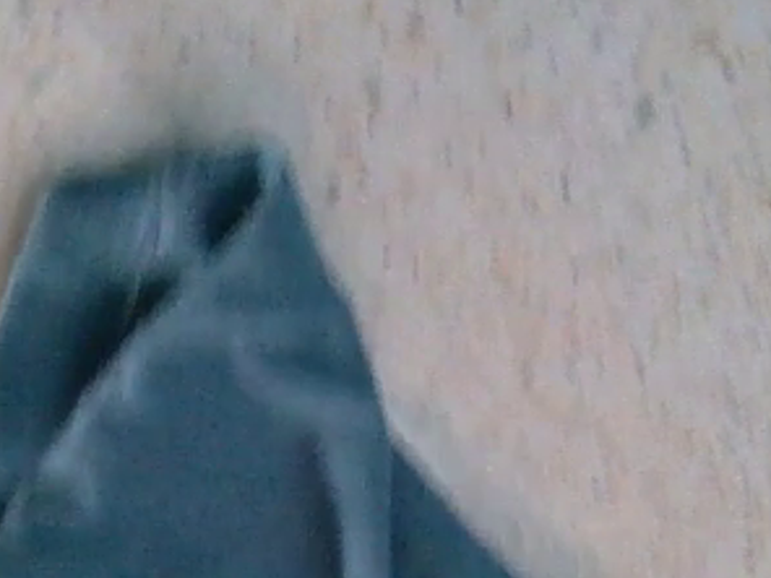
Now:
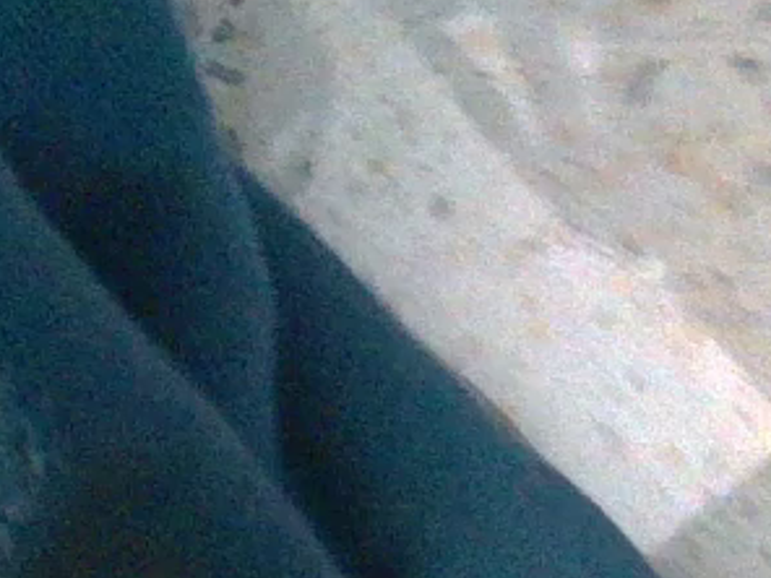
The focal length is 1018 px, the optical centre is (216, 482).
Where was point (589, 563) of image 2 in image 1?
out of view
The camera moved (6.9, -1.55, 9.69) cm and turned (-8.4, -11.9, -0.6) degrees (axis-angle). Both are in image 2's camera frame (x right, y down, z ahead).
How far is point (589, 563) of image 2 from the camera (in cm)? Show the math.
Match in image 1: out of view, so can't triangulate
Estimated depth ≈ 10.9 cm
